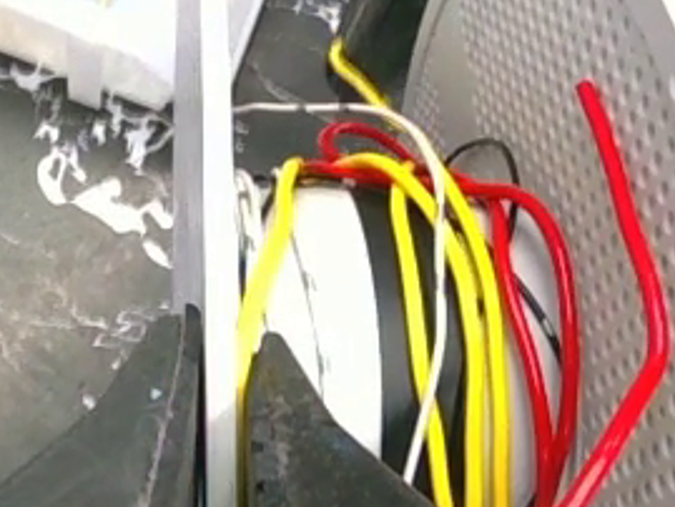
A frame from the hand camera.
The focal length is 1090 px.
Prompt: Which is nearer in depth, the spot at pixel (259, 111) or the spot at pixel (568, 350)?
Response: The spot at pixel (568, 350)

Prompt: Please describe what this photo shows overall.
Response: A bundle of yellow, red, white and black wires runs over a white and black rounded object, next to a grey surface covered in small dots or holes. A pale upright bar stands to the left of the wires, with two dark gripper fingers at the bottom on either side of it. Behind them is a dark surface with white marbled streaks.

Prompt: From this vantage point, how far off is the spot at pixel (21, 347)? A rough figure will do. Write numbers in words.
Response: Forty-three centimetres

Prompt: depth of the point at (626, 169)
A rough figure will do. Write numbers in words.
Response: Sixteen centimetres

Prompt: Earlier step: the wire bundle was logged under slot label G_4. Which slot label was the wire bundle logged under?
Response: G_4

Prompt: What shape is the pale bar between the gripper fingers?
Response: Long, straight and narrow

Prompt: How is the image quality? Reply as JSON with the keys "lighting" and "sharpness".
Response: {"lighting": "bright", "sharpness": "somewhat soft"}

